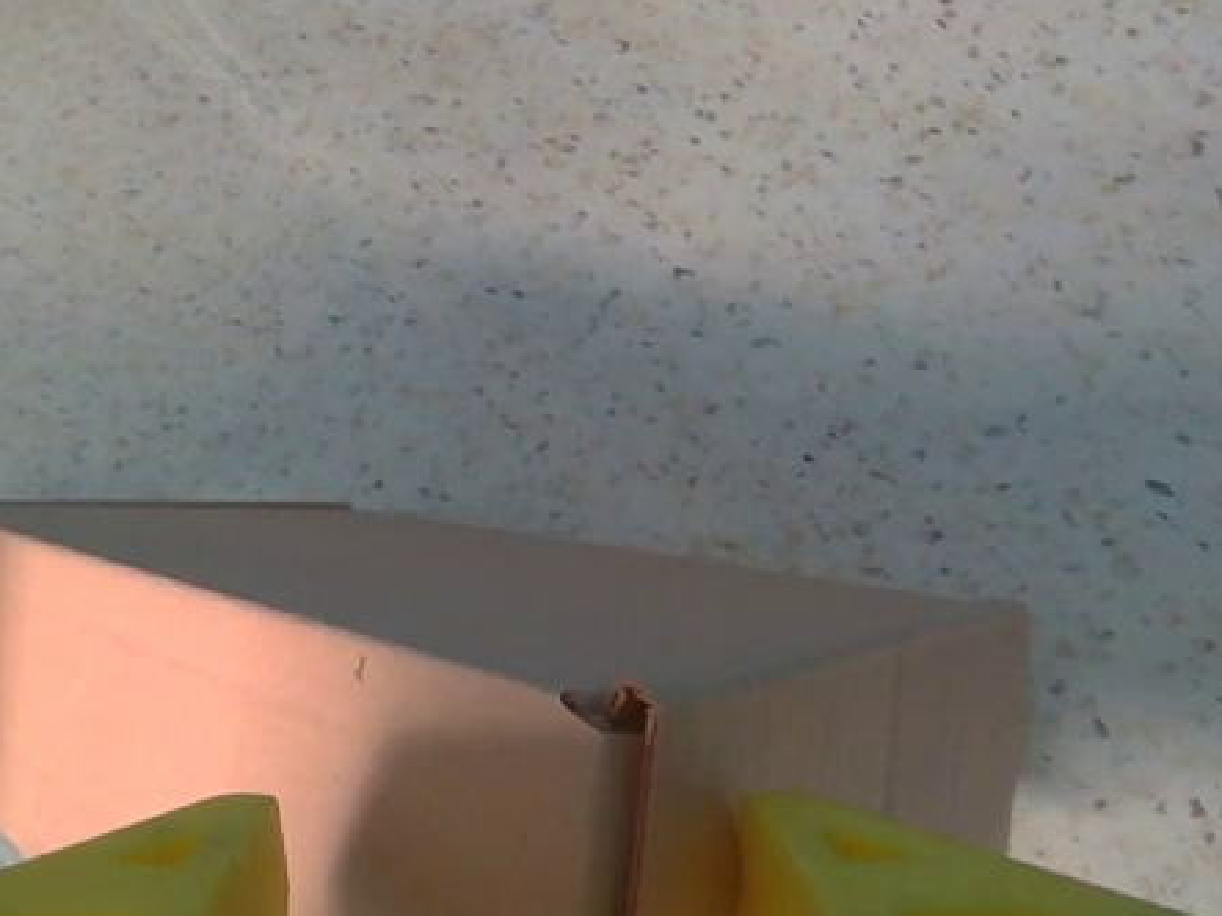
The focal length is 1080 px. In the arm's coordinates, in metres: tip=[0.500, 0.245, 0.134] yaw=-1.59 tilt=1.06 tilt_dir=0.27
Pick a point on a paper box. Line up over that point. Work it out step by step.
Paper box: pixel (503, 732)
Where the gripper would land: (502, 848)
Offset right in the image ≈ 0.005 m
Offset up in the image ≈ 0.007 m
Image right, in the arm's axes = (cos(yaw), sin(yaw)) = (cos(-1.59), sin(-1.59)) = (-0.019, -1.000)
Image up, in the arm's axes = (-sin(yaw), cos(yaw)) = (1.000, -0.019)
Move = offset right × image right + offset up × image up = 0.005 × (-0.019, -1.000) + 0.007 × (1.000, -0.019) = (0.007, -0.005) m
Target = tip + move = (0.500, 0.245) + (0.007, -0.005) = (0.507, 0.240) m
Distance to move = √(0.007² + (-0.005)²) = 0.009 m
Lined up to begin with (within 0.02 m)? 0.009 < 0.02, so yes
